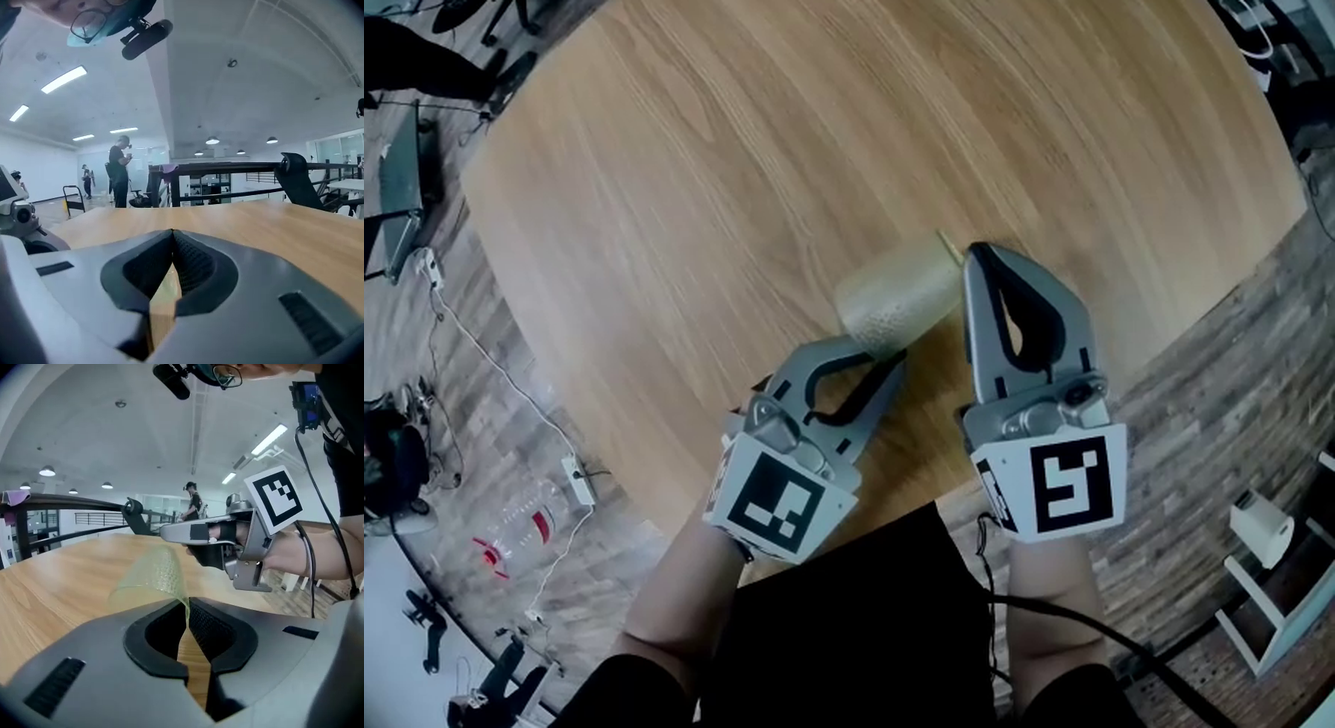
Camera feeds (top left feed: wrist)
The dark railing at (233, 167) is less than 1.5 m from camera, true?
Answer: Yes
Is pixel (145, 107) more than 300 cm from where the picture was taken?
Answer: Yes
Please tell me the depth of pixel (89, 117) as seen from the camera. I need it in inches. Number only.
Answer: 134.4
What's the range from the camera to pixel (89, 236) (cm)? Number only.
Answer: 29.6
